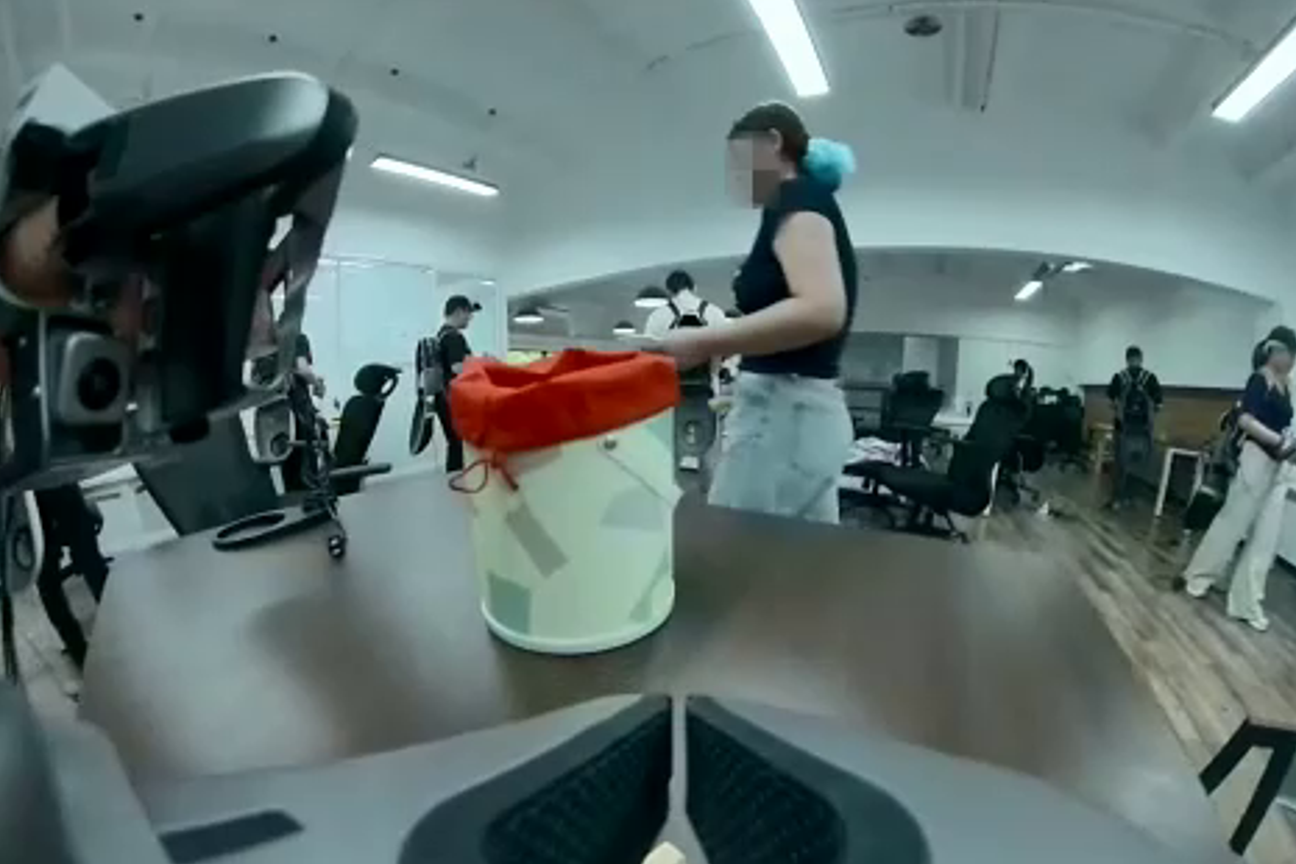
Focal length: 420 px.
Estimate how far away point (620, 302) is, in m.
5.349
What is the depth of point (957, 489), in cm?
204.0
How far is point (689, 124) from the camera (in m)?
3.335
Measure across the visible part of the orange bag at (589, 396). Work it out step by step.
True size ≈ 16.5 cm
Opposite edges: (450, 409), (677, 388)
Apparent size = √((677 - 450)² + (409 - 388)²) = 228 px
